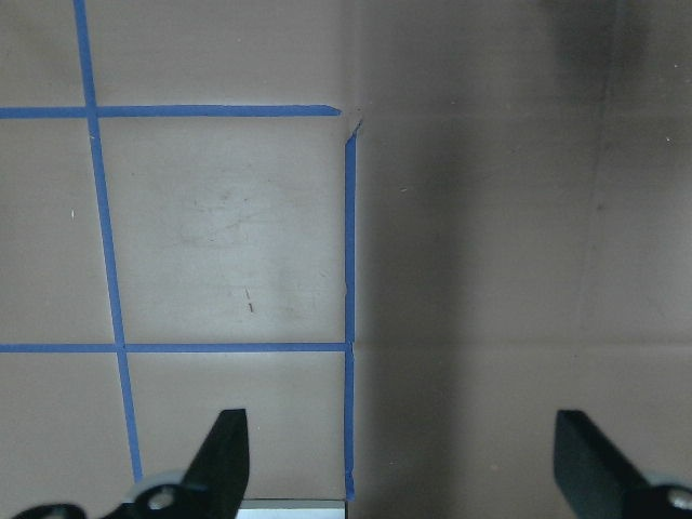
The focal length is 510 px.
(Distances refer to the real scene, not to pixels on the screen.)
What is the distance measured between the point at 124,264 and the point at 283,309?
16.6 cm

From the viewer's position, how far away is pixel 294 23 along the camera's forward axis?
0.448 m

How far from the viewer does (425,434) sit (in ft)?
1.867

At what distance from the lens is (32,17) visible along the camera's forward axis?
443 millimetres

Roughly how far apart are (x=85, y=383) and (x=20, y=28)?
1.162 feet

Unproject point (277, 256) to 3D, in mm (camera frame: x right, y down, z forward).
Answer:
(-78, -2, 509)

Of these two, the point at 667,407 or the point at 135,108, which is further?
the point at 667,407

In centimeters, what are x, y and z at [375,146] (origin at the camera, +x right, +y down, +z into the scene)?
(1.9, -10.7, 47.9)

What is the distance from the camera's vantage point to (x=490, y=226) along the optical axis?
19.78 inches

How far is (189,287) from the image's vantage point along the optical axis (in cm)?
51.7

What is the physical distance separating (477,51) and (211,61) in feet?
0.788

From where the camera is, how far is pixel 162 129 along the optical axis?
0.472 metres

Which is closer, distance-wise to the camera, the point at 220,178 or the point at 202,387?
the point at 220,178

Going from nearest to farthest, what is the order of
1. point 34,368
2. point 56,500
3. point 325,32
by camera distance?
point 325,32, point 34,368, point 56,500

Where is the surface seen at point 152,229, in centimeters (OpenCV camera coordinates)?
(-20.0, -2.9, 49.9)

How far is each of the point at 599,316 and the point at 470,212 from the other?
181 millimetres

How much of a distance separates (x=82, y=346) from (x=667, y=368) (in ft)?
2.069

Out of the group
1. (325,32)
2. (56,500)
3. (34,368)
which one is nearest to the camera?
(325,32)

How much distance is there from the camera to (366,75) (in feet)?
1.513

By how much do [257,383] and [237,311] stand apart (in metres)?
0.085

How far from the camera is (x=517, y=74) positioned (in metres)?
0.462

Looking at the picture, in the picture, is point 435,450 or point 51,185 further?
point 435,450

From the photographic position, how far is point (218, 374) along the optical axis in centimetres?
54.5
